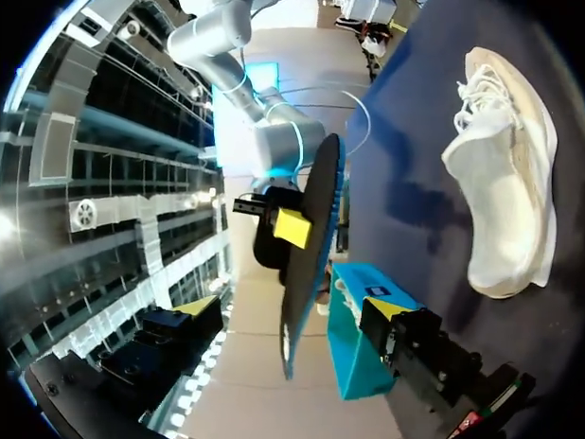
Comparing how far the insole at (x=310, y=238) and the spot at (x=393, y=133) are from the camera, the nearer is the insole at (x=310, y=238).
